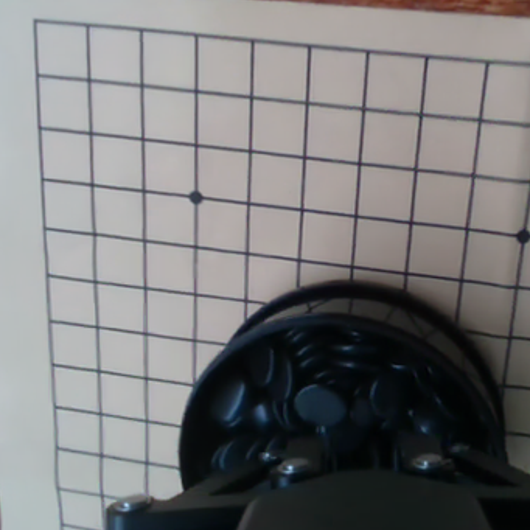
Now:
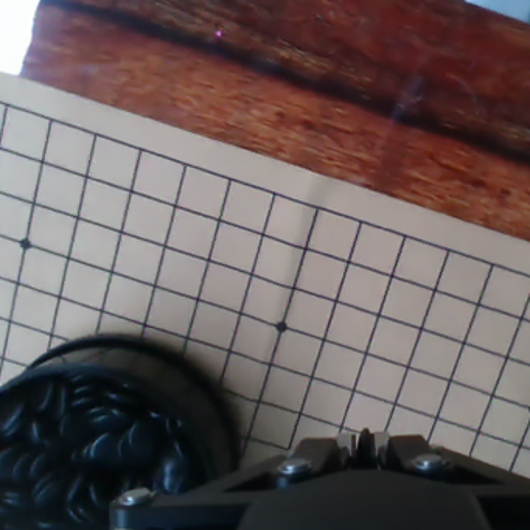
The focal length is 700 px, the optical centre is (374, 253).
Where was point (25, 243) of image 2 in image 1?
[195, 196]
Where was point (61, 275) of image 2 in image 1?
[244, 227]
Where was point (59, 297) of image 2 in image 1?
[247, 254]
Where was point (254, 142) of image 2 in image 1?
[449, 0]
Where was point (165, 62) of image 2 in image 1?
out of view
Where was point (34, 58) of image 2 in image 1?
out of view
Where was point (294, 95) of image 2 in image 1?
out of view
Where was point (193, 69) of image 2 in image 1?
out of view
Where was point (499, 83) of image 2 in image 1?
out of view
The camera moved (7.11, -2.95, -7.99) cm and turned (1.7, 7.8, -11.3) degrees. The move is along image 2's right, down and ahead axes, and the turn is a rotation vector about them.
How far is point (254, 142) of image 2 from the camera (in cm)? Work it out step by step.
In image 1: (449, 0)
Lens distortion: small
With the camera's turn undone = (449, 0) rotated by (-1.7, -7.8, 11.3) degrees = (399, 35)
Disparity in x = 399 - 254 = 145 px
Pixels from centre = 399 - 374 = 25 px
Depth = (focal length * move right - pixels from centre * move ahead) / disparity = (700 * 7.11 - 25 * (-7.99)) / 145 = (4977 - (-199.75)) / 145 = 5176.75 / 145 = 35.7 cm
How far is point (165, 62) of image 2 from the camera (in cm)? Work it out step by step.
In image 1: out of view, so can't triangulate
Estimated depth: about 35.7 cm
